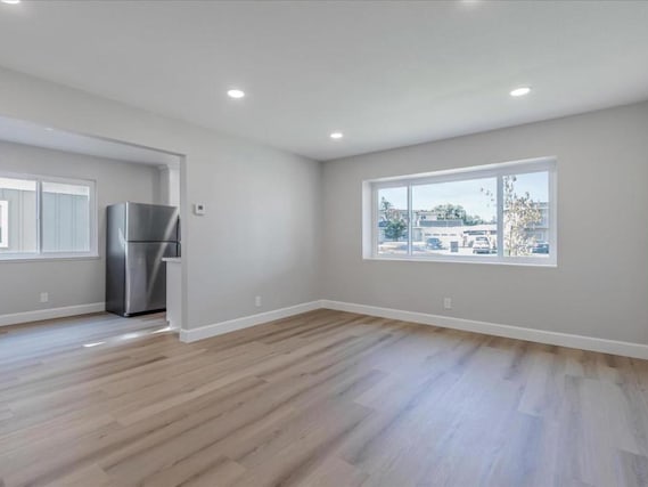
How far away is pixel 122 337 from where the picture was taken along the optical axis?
13.8 feet

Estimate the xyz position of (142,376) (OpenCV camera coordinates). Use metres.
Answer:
(-1.55, 1.14, 2.94)

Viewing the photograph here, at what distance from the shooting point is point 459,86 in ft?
9.68

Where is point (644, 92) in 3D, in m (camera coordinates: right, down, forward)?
(2.89, -1.35, 3.07)

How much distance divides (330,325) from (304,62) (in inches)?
127

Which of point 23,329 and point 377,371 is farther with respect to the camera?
point 23,329

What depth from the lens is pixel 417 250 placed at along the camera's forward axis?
503 centimetres

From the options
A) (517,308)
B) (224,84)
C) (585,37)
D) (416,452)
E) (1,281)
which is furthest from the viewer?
(1,281)

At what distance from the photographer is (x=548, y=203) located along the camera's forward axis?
12.9 ft

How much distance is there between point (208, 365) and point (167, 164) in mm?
4198

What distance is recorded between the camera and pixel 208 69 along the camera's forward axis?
267 centimetres

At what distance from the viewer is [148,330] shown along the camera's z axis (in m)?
4.53

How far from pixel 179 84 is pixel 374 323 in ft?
11.8

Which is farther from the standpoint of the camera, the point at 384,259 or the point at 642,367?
the point at 384,259

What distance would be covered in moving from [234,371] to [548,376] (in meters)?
2.70

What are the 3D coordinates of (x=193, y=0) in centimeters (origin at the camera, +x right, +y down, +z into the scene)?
(-73, -135, 191)

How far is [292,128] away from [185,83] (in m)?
1.41

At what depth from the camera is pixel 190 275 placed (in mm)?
3947

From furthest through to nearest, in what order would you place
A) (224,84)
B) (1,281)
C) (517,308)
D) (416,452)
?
(1,281) → (517,308) → (224,84) → (416,452)

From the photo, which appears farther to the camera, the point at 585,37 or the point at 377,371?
the point at 377,371

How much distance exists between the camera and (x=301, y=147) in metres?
4.95

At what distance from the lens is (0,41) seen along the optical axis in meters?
2.31

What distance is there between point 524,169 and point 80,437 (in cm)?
481
